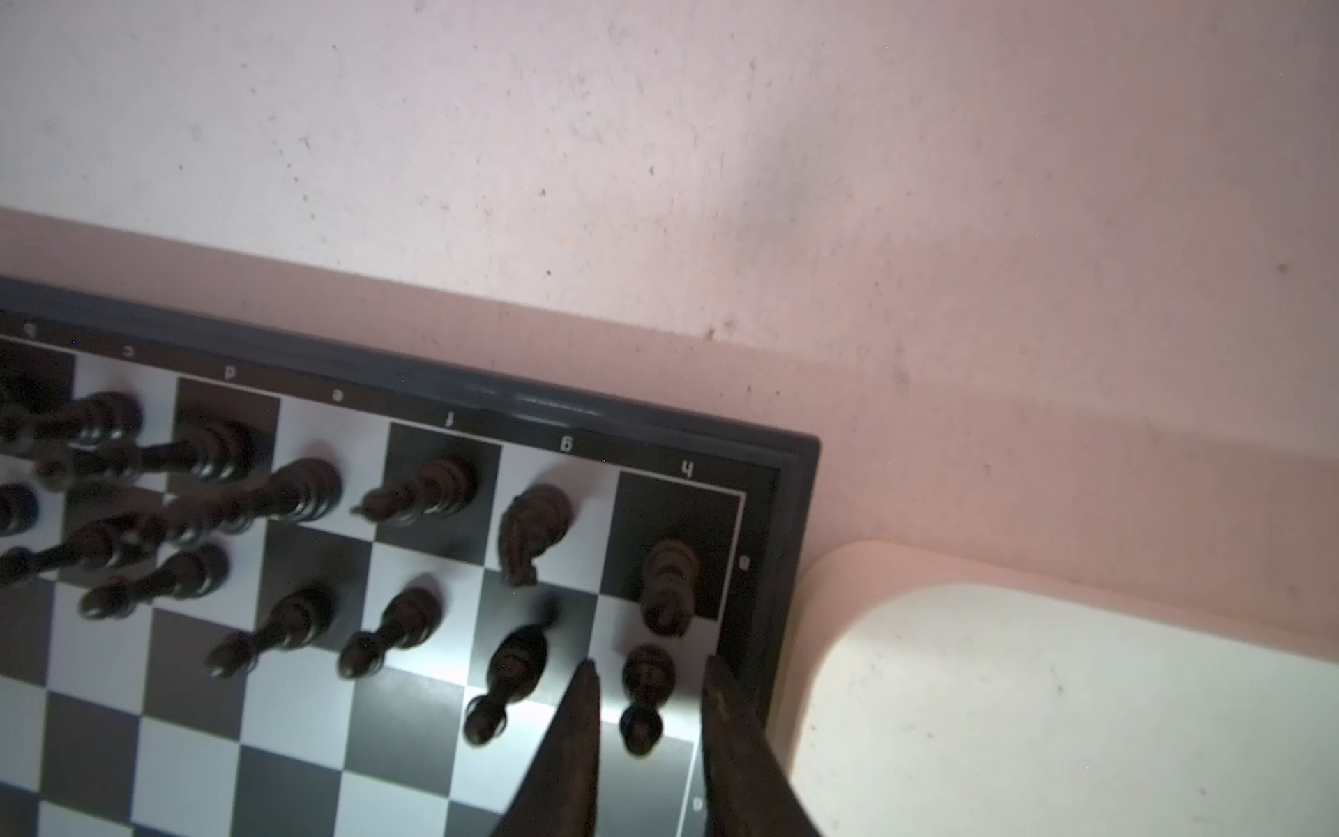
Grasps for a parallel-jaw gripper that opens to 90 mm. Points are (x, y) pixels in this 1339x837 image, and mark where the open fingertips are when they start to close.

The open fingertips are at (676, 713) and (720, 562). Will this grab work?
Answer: No

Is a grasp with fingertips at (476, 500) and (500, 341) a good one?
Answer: No

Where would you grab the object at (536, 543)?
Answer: [[486, 536], [605, 499]]

